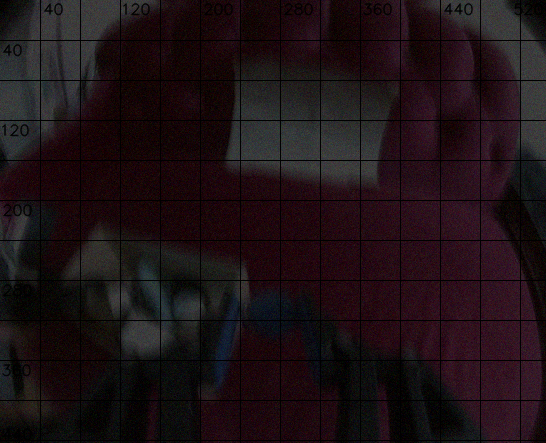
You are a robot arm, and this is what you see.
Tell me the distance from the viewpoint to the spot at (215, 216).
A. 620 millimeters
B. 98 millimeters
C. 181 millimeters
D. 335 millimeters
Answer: D.
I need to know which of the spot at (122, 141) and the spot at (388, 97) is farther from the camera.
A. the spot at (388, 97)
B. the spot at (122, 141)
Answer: B.
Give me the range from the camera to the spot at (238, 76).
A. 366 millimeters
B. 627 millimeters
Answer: A.
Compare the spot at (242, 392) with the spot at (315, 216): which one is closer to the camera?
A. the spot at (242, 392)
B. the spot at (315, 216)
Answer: A.
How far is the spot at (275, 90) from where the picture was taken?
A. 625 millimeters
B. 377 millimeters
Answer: B.
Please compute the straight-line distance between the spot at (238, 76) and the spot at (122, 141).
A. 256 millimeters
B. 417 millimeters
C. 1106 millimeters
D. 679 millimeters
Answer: B.
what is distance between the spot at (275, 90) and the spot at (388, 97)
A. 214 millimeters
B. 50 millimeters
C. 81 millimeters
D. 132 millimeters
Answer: A.
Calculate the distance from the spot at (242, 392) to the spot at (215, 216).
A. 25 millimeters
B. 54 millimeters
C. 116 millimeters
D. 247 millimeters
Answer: D.
